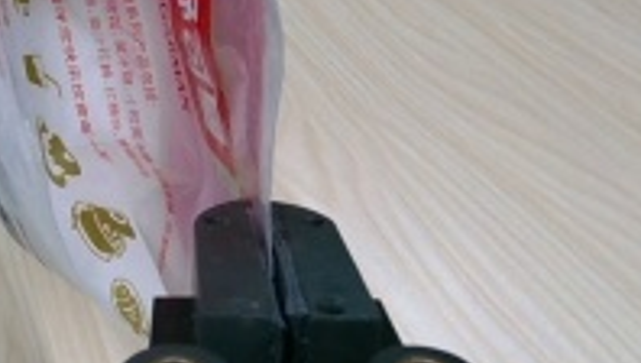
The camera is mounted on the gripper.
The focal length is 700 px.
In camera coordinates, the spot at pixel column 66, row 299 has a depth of 31.1cm.
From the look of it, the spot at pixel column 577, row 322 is 31.6cm from the camera.
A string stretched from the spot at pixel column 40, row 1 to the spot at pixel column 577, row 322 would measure 25.5cm.
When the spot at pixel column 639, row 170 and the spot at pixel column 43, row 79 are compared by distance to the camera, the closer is the spot at pixel column 43, row 79.
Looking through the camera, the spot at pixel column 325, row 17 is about 49.1cm away.
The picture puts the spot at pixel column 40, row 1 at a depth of 15.8cm.
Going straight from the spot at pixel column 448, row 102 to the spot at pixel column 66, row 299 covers 24.2cm.
